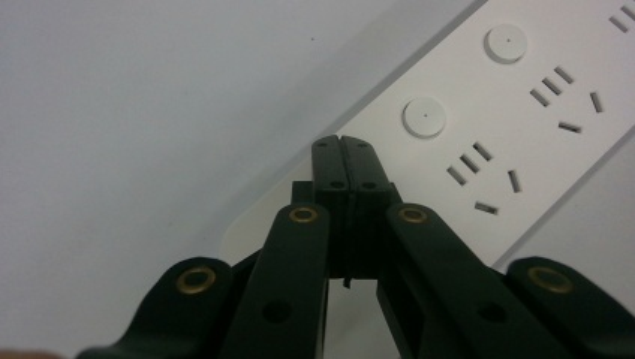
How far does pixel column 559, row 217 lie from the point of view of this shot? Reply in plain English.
The camera is 13.7 cm from pixel column 559, row 217.
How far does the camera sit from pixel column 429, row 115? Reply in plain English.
Around 11.1 cm.
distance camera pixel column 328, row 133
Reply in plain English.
I'd say 14.4 cm.
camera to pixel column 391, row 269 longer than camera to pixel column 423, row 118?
No.
